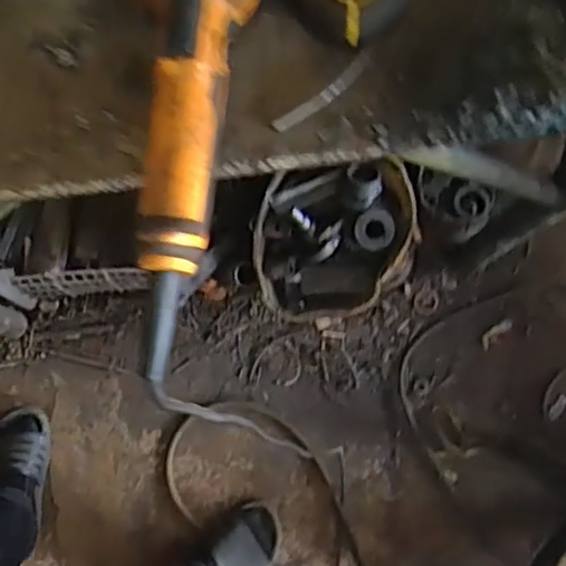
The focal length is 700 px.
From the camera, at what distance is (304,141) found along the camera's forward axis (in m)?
0.36

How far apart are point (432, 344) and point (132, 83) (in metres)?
0.94

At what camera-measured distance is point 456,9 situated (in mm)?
371

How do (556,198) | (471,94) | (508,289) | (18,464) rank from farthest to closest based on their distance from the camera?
1. (508,289)
2. (18,464)
3. (556,198)
4. (471,94)

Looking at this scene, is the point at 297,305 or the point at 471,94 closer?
the point at 471,94

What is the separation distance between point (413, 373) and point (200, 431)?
380 millimetres

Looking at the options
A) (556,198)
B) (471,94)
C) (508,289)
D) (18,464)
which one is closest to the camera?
(471,94)

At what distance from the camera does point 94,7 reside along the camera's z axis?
370 mm

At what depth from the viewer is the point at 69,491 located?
3.859ft

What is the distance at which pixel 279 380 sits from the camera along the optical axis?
1.22m

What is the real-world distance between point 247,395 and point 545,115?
916mm

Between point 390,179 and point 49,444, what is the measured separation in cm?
72.3

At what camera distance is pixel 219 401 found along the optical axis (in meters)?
1.19

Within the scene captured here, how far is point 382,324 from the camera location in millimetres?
1219

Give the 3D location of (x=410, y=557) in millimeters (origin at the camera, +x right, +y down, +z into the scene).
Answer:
(215, 469, 1187)

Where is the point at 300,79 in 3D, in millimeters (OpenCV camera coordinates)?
(8, -103, 362)

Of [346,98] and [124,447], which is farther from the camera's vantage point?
[124,447]

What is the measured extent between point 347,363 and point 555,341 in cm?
35.1

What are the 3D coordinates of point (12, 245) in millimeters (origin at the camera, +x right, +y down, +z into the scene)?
(-448, -63, 1125)

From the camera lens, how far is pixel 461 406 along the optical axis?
1.21m

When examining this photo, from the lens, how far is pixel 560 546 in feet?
2.52

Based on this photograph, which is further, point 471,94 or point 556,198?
point 556,198

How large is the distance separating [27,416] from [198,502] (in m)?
0.33
